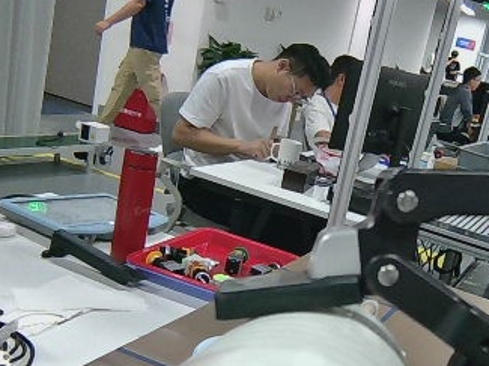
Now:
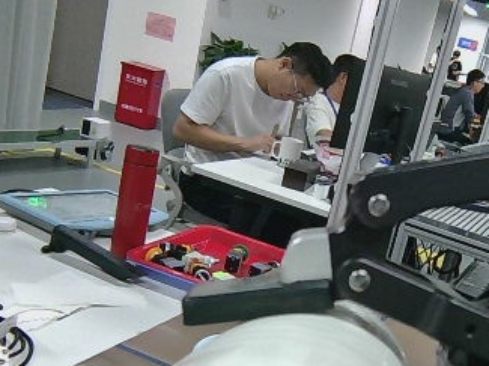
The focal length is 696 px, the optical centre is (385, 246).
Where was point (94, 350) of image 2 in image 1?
[94, 354]
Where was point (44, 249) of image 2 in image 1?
[44, 253]
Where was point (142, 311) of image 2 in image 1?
[142, 314]
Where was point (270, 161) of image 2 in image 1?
[268, 164]
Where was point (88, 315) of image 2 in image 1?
[88, 319]
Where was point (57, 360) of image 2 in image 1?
[58, 365]
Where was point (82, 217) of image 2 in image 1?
[81, 221]
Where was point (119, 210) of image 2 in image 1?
[119, 214]
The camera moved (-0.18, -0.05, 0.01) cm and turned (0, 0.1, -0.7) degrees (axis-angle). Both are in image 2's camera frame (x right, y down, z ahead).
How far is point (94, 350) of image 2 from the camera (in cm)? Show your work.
Same point in image 1: (94, 354)
Lens distortion: small
Corrected for the turn = (94, 354) rotated by (0, -0.1, 0.7) degrees = (91, 351)
Disparity in x = 91 - 94 = -3 px, too small to triangulate
Estimated depth ≈ 101.1 cm
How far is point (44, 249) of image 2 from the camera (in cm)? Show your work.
Same point in image 1: (44, 253)
Lens distortion: small
Corrected for the turn = (44, 253) rotated by (0, -0.1, 0.7) degrees = (42, 249)
Disparity in x = 42 - 44 = -2 px, too small to triangulate
Estimated depth ≈ 129.2 cm
